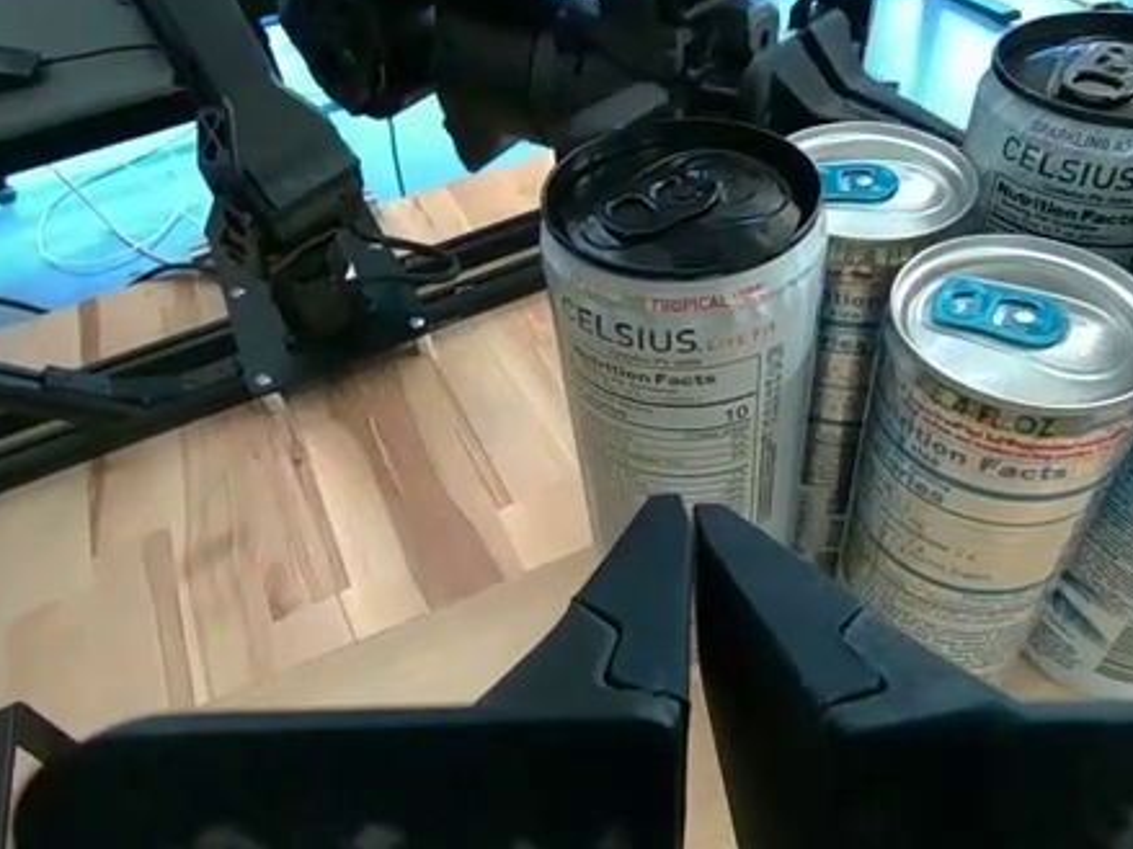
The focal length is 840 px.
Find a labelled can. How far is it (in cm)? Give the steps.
Location: (682, 218)
Opposite edges: (559, 334), (815, 330)
Size in the image = √((815 − 559)² + (334 − 330)²) = 256 px
Actual size ≈ 5.1 cm
Distance = focal length × actual size / size in the image = 840 × 5.1 / 256 = 16.7 cm
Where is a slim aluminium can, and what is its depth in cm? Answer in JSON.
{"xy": [902, 181], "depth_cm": 19.4}
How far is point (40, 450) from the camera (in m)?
0.528
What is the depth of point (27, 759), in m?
0.226
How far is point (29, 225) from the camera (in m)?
2.352
